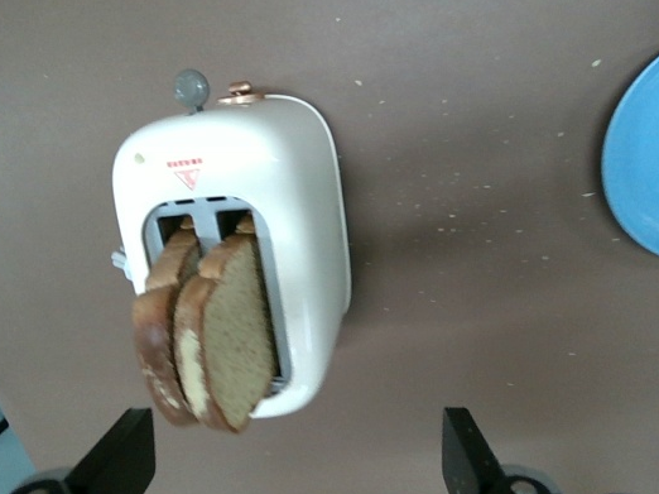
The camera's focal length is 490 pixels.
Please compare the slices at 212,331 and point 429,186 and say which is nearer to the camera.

the slices at 212,331

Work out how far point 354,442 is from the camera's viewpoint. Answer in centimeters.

56.2 cm

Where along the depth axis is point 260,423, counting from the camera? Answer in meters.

0.572 m

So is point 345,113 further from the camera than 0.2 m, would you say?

yes

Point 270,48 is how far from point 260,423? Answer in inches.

16.1 in

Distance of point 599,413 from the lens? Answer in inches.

19.8 in

